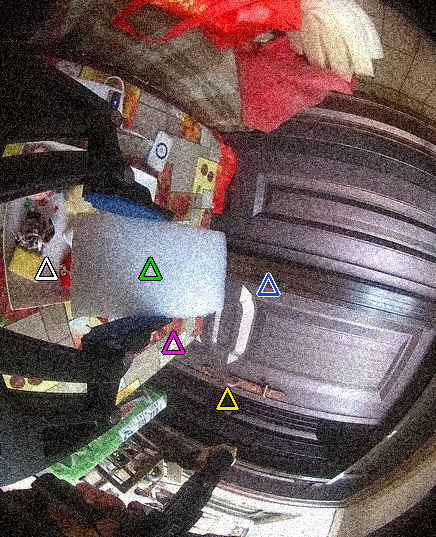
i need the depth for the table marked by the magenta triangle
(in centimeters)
71.0

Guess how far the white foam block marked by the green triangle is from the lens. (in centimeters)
10.2

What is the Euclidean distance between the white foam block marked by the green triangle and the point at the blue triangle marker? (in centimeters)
76.3

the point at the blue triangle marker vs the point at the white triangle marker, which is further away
point at the blue triangle marker

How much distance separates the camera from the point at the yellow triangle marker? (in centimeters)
173.2

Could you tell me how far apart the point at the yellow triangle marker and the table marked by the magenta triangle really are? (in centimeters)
147.3

